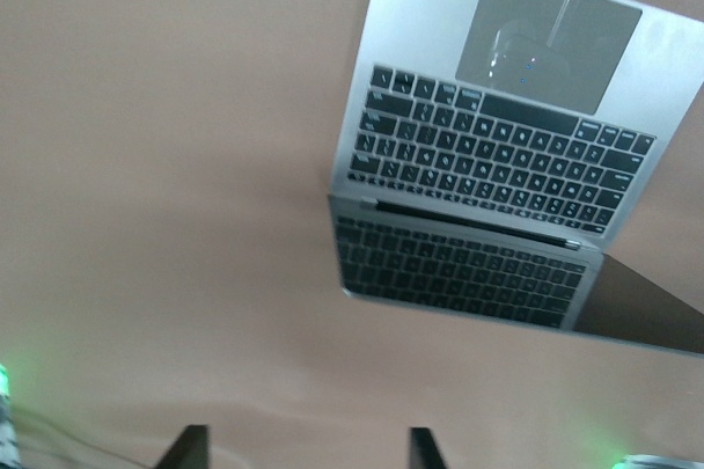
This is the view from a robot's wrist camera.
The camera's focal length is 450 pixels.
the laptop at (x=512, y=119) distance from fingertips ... 0.350 meters
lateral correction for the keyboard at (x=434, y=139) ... right
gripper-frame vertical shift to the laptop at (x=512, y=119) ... 0.179 meters up
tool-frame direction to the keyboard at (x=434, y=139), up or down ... up
